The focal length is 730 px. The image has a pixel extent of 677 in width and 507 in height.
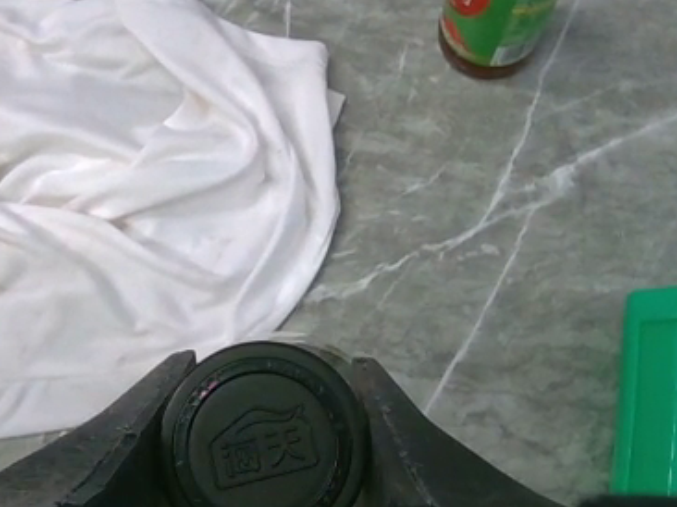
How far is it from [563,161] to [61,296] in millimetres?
264

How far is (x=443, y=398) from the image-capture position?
35.2cm

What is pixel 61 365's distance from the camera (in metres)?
0.342

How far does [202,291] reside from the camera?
35.6cm

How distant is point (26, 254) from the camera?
341 mm

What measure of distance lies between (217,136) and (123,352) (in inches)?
4.60

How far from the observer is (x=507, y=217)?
380 millimetres

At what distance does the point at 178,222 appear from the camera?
0.359 metres

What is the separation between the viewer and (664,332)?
0.321 m

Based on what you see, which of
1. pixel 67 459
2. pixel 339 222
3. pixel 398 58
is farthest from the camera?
pixel 398 58

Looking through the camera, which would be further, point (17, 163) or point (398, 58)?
point (398, 58)

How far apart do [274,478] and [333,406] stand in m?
0.014

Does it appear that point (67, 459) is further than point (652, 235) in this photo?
No

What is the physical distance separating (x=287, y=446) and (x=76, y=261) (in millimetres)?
270

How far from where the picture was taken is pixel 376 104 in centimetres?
39.8

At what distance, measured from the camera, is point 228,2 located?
0.415 m

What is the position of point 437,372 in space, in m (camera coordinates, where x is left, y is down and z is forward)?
(-0.048, 0.058, 0.356)

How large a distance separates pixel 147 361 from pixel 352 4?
0.228m

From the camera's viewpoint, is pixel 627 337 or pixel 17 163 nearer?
pixel 627 337

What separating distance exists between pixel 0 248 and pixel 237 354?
0.902ft

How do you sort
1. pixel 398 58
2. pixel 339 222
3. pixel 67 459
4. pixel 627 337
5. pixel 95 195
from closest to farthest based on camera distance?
pixel 67 459 → pixel 627 337 → pixel 95 195 → pixel 339 222 → pixel 398 58

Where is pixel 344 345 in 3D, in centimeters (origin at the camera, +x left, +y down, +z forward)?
(-0.3, 4.5, 35.9)

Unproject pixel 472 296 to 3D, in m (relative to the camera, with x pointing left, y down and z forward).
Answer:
(-0.067, 0.022, 0.367)
